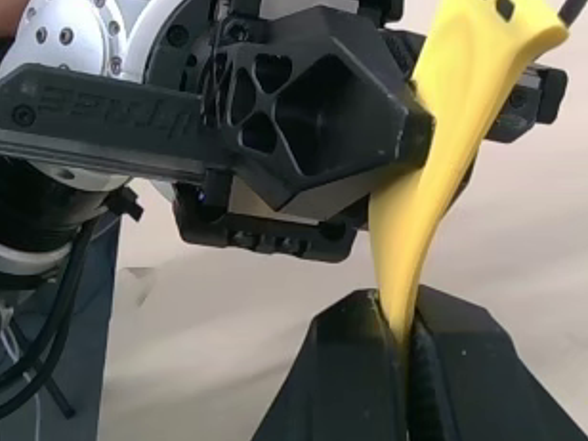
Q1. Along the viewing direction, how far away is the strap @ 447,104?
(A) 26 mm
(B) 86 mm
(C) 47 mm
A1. (B)

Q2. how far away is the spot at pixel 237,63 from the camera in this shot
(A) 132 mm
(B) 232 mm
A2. (A)

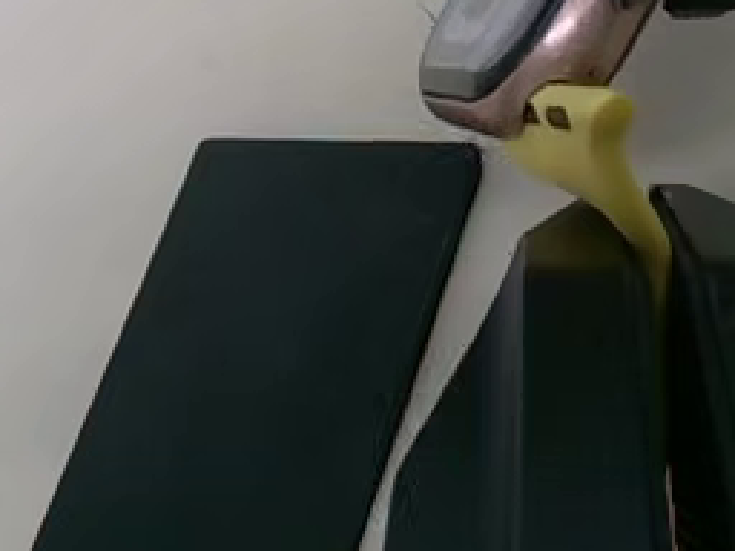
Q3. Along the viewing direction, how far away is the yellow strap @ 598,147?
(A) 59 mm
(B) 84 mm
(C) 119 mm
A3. (B)

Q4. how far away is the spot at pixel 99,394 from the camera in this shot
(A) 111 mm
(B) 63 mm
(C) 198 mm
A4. (C)

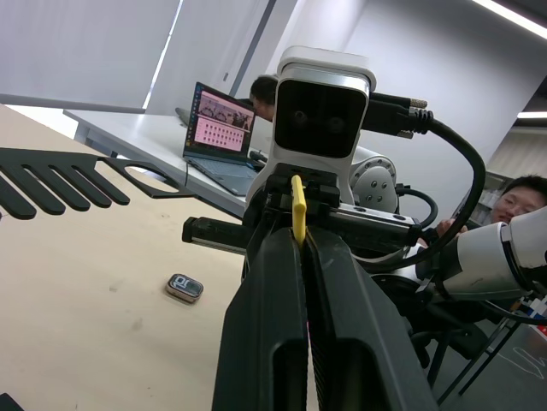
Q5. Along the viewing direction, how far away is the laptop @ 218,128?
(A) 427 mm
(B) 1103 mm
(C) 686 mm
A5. (B)

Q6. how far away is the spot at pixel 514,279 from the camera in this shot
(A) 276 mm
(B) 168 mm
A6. (A)

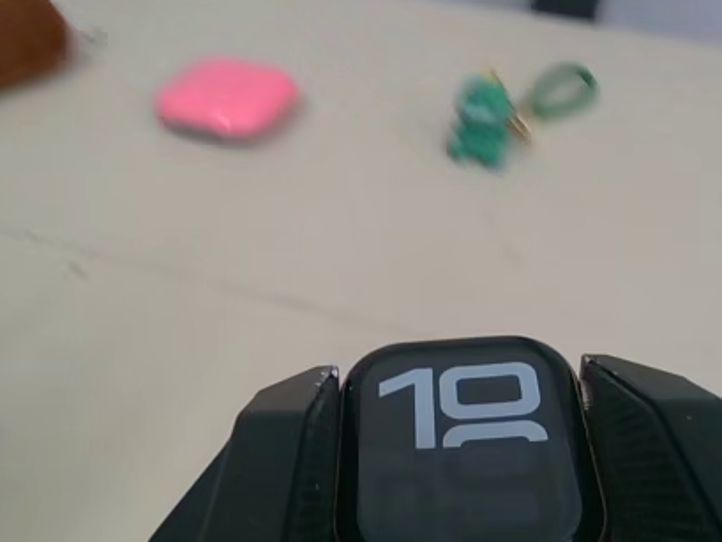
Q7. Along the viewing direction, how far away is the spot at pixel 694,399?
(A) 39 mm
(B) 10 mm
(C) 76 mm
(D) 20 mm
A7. (C)

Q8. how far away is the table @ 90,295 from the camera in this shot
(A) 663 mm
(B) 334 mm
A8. (B)

